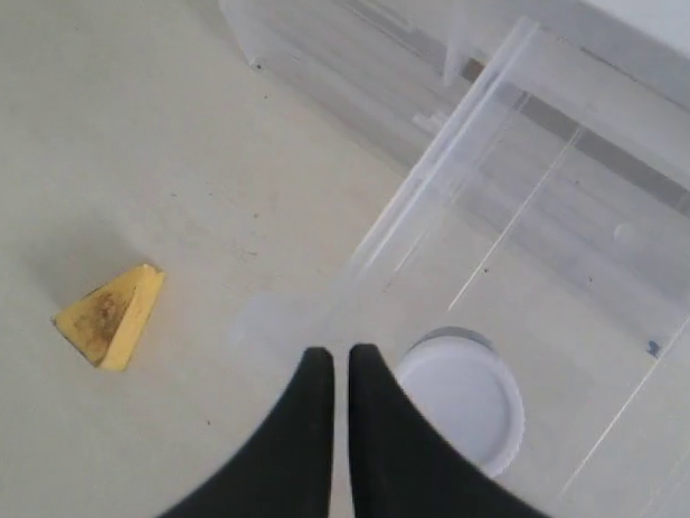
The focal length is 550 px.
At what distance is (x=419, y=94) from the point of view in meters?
0.278

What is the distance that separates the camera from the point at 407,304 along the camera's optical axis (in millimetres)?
369

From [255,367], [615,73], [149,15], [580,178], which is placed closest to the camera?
[615,73]

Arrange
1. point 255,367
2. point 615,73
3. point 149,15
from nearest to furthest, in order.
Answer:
point 615,73
point 255,367
point 149,15

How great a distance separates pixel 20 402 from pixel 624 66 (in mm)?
411

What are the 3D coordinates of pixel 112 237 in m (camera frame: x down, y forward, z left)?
(-0.016, 0.405, 0.171)

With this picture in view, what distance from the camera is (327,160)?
15.72 inches

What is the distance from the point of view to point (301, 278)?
381mm

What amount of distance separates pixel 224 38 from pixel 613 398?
1.250ft

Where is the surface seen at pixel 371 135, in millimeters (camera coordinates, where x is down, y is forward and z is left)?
(-87, 387, -19)

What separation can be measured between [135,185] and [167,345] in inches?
4.87

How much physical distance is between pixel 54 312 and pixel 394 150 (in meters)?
0.268

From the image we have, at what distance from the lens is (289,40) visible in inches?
13.20

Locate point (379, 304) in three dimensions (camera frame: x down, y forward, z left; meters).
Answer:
(0.031, 0.371, -0.023)

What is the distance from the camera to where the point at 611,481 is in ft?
1.089

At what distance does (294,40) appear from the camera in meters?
0.328

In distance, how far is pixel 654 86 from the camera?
6.14 inches

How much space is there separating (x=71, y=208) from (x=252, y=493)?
405 millimetres

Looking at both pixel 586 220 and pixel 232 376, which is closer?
pixel 586 220

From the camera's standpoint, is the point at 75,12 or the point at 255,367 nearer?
the point at 255,367

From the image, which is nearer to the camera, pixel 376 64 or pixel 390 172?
pixel 376 64

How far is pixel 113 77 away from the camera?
437mm

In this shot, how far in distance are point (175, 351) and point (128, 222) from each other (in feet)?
0.342
